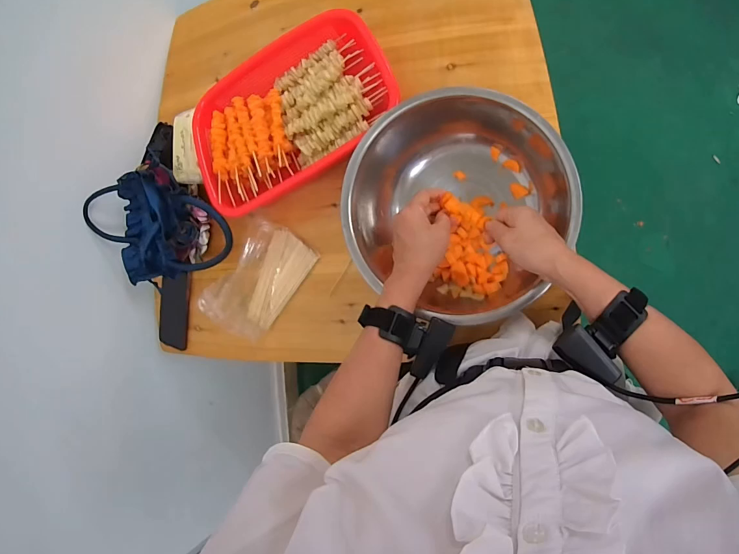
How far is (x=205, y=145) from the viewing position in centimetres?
57.1

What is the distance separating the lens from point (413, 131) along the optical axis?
0.473 m

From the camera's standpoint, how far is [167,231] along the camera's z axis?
1.912 ft

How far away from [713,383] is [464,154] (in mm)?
425

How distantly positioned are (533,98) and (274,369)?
41.92 inches

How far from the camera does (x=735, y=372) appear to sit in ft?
3.147

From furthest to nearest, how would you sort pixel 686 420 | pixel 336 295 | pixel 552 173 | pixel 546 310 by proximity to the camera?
1. pixel 336 295
2. pixel 546 310
3. pixel 552 173
4. pixel 686 420

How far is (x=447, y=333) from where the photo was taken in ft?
1.412

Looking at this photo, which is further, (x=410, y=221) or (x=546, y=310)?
(x=546, y=310)

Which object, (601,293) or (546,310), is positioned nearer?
(601,293)

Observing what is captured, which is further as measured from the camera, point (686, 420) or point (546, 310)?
point (546, 310)

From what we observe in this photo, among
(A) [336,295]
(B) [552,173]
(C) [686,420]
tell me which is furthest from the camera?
(A) [336,295]

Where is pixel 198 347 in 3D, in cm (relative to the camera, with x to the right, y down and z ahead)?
(-32.1, 13.5, 69.2)

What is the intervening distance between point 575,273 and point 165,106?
32.35 inches

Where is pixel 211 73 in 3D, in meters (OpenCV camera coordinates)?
(-0.326, -0.392, 0.677)

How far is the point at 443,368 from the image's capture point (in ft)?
1.362

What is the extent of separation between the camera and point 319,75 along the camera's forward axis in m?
0.539

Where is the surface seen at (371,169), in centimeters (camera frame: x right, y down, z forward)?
(0.1, -13.5, 49.3)

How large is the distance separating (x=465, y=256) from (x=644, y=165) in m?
0.969

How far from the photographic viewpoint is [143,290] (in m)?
0.703

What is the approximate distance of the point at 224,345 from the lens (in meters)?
0.671

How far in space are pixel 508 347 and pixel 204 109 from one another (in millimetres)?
567

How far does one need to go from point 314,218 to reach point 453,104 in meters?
0.269
